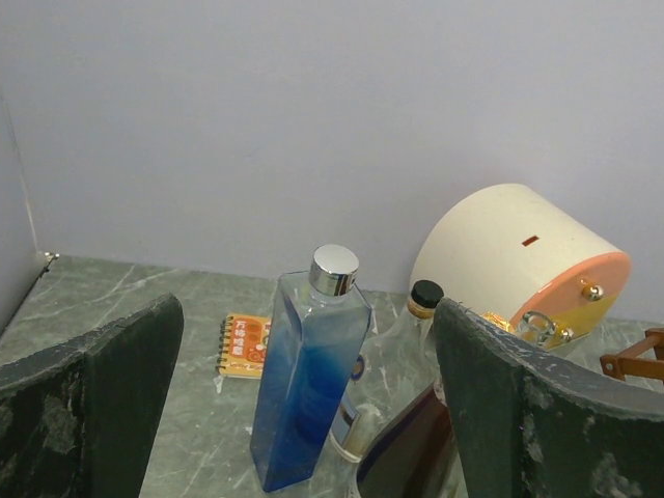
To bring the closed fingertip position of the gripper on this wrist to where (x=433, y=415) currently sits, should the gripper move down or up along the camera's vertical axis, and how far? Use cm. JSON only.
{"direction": "down", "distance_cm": 10.3}

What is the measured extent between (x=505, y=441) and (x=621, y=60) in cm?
64.2

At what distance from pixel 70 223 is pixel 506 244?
624 millimetres

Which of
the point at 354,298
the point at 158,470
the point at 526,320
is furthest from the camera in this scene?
the point at 158,470

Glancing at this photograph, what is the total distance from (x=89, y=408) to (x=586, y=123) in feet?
2.280

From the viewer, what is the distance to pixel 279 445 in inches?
16.52

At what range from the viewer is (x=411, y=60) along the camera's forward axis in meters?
0.555

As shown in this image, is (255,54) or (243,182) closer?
(255,54)

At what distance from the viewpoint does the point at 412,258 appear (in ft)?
2.443

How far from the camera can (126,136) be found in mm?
595

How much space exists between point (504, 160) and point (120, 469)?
646 millimetres

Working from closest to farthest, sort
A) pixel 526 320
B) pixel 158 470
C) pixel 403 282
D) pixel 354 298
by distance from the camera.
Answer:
pixel 354 298
pixel 526 320
pixel 158 470
pixel 403 282

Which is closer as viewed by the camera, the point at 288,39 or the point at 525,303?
the point at 525,303

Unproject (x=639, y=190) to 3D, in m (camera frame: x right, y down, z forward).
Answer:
(0.472, -0.090, 0.688)

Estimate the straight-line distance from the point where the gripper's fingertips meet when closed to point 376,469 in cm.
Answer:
29.0

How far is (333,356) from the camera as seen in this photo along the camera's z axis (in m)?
0.353

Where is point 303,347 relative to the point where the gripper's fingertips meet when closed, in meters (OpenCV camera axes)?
(-0.013, 0.055, 0.184)

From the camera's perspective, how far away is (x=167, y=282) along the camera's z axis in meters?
0.691

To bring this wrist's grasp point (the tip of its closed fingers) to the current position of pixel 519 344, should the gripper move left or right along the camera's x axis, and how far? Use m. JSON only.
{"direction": "right", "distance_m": 0.052}

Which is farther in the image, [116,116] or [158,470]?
[116,116]

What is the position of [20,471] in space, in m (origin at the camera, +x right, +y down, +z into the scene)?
(-0.047, 0.033, 0.065)

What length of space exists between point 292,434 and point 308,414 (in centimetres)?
3.0

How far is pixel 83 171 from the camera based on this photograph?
622mm

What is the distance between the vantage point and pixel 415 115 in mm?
598

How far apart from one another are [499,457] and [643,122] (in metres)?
0.691

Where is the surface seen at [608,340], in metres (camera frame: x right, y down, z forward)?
(0.492, 0.164, 0.797)

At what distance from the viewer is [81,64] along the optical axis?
21.11 inches
